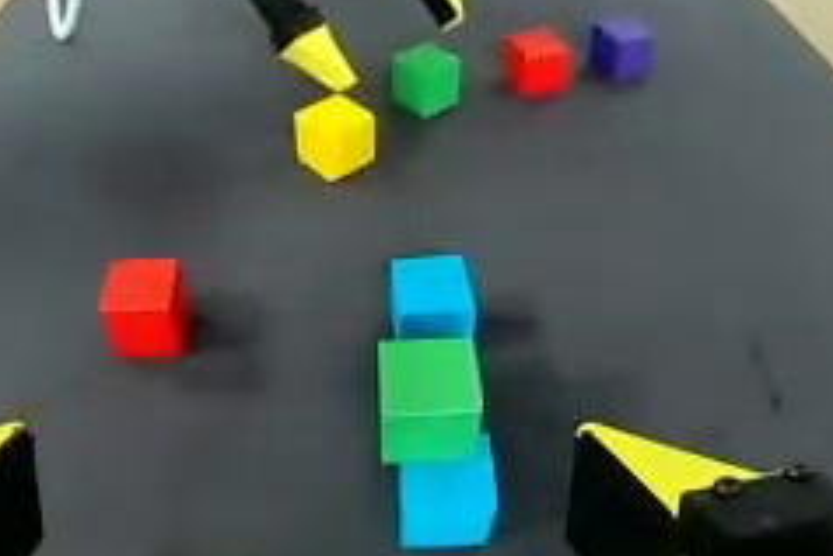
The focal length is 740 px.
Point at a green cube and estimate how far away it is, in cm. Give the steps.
Position in the image: (428, 375)
Opposite edges: (379, 402), (481, 402)
Size in the image = 481 − 379 = 102 px
Real size ≈ 3.0 cm
Depth = focal length × real size / size in the image = 740 × 3.0 / 102 = 21.8 cm
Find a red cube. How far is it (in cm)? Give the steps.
Position in the image: (141, 305)
Opposite edges: (147, 260), (147, 358)
Size in the image = 358 − 260 = 98 px
Real size ≈ 4.1 cm
Depth = focal length × real size / size in the image = 740 × 4.1 / 98 = 31.0 cm
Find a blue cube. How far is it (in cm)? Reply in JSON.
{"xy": [435, 305], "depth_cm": 28.0}
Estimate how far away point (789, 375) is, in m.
0.266
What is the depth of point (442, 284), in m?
0.288
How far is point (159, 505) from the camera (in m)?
0.248
